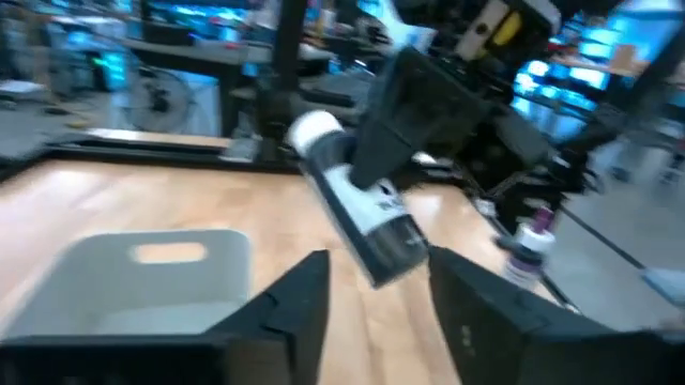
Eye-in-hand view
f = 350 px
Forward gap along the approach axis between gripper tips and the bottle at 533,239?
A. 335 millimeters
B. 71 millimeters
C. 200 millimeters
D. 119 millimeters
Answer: C
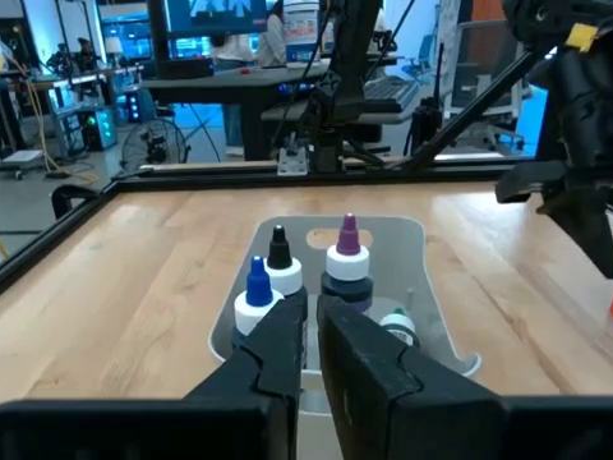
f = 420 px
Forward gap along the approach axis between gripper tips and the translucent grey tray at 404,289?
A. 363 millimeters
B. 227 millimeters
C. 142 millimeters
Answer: B
